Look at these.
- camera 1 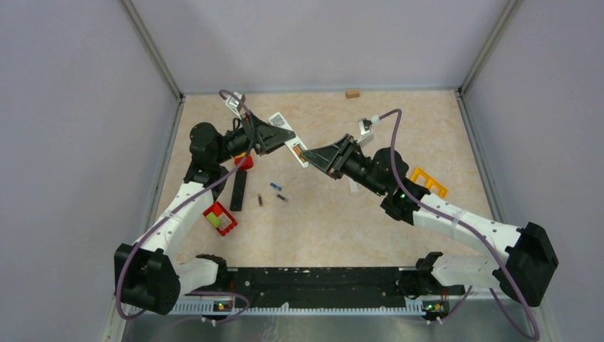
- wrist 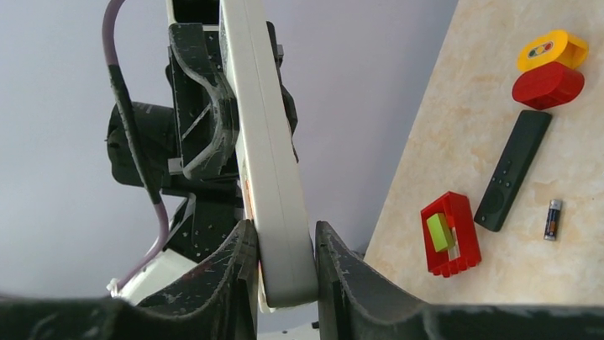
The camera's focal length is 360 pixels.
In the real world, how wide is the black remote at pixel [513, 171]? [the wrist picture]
35 mm
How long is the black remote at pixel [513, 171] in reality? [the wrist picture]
149 mm
